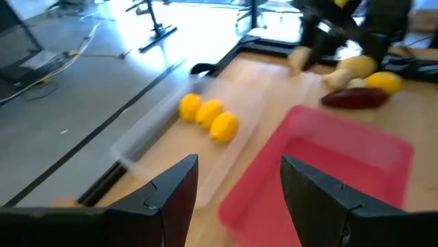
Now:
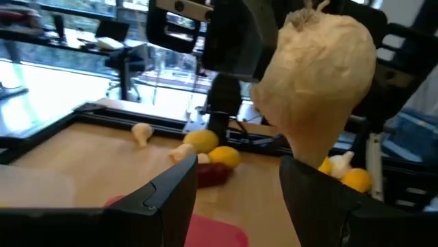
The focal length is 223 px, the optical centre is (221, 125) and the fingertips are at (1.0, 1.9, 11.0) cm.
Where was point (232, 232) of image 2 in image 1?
[394, 143]
